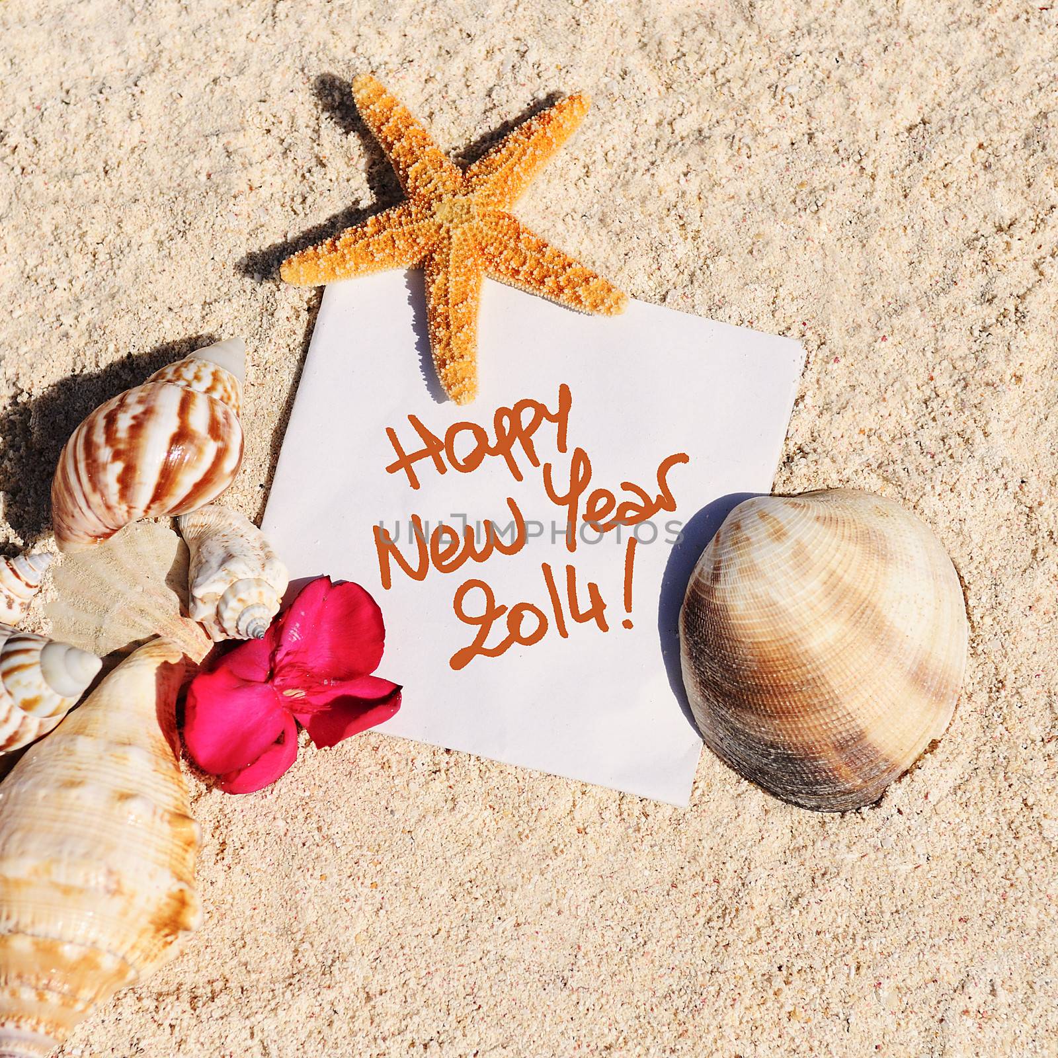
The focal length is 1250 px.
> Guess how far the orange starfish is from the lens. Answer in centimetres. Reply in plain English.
Along the camera's viewing axis, the orange starfish is 25.3 cm out.
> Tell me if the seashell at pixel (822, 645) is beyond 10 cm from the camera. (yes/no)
yes
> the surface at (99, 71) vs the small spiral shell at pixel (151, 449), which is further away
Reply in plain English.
In terms of distance to the camera, between the surface at (99, 71) and the small spiral shell at pixel (151, 449) the larger belongs to the surface at (99, 71).
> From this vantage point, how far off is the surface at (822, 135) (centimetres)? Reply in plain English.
Measured from the camera, the surface at (822, 135) is 26.6 cm away.
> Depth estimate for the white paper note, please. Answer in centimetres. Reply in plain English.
The white paper note appears at a camera distance of 26.2 cm.
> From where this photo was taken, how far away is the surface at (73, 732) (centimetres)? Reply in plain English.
The surface at (73, 732) has a depth from the camera of 24.0 cm.
